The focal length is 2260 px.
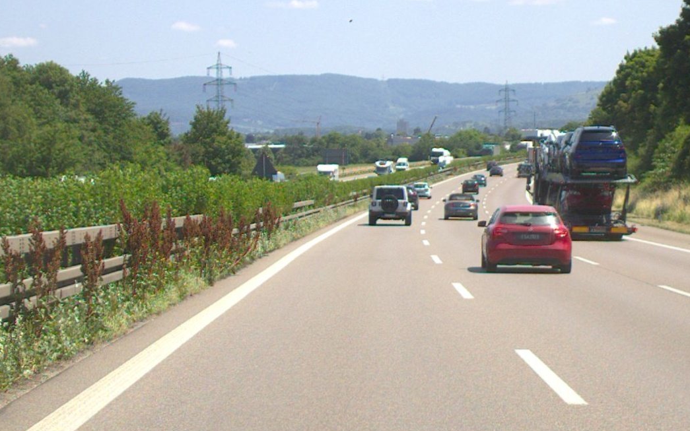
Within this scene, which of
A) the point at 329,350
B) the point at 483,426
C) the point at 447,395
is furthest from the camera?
the point at 329,350

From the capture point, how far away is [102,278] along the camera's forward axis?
26.3 m

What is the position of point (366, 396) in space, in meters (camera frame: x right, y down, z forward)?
(0.17, 1.42, 17.85)

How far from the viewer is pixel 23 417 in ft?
52.2

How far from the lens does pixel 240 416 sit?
16011 mm

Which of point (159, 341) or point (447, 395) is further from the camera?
point (159, 341)

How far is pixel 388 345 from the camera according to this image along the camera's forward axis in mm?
23717

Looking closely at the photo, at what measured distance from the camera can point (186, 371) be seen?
20093mm

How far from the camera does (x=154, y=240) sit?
28.6m

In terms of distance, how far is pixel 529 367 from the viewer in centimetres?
2097

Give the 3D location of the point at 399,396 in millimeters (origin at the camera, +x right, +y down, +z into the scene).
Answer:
(426, 1421, 17901)

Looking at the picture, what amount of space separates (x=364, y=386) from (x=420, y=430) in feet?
11.4

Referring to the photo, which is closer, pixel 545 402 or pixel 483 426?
pixel 483 426

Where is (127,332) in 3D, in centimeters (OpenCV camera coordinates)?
(-233, 124, 2423)

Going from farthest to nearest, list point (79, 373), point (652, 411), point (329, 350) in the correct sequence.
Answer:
point (329, 350) → point (79, 373) → point (652, 411)

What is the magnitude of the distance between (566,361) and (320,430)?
6.90m

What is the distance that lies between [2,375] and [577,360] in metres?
6.93

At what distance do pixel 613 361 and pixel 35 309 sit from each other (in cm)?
552

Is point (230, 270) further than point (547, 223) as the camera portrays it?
No

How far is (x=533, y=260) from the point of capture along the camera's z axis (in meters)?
45.1

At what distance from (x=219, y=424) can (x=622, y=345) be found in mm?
9417

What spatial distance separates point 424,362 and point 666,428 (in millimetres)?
6042

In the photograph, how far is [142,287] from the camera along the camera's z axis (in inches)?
1183
